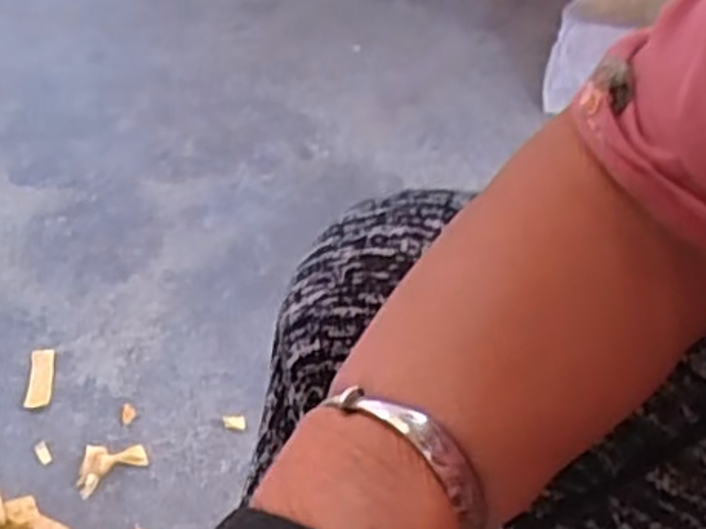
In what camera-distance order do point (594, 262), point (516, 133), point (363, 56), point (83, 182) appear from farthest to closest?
point (363, 56)
point (516, 133)
point (83, 182)
point (594, 262)

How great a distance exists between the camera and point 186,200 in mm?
1161

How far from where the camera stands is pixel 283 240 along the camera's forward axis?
1109 mm

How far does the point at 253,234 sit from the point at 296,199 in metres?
0.10

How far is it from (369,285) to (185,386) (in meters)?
0.61

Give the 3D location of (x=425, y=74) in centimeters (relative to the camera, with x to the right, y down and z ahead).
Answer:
(11.4, -32.1, 151.4)

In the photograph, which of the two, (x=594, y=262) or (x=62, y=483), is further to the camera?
(x=62, y=483)

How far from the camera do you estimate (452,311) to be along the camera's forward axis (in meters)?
0.27

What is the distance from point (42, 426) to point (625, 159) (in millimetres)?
721

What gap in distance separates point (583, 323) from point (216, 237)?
855 mm

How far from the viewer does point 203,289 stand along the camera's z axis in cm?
101.6

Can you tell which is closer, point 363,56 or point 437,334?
point 437,334

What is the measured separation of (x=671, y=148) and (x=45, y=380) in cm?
76.0

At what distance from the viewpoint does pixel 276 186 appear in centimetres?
120.4

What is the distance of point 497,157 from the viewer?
4.302ft

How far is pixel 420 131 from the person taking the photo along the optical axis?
133.5 centimetres

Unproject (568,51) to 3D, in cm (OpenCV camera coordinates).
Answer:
(33.4, -34.2, 147.7)

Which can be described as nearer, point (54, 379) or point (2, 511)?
point (2, 511)

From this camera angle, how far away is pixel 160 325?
96.6 cm

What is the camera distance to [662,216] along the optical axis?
282 millimetres

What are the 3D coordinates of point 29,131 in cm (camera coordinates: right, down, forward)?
(-48.6, -20.0, 125.8)

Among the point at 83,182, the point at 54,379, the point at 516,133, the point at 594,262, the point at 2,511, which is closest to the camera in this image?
the point at 594,262

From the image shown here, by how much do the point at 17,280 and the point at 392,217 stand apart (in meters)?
0.78
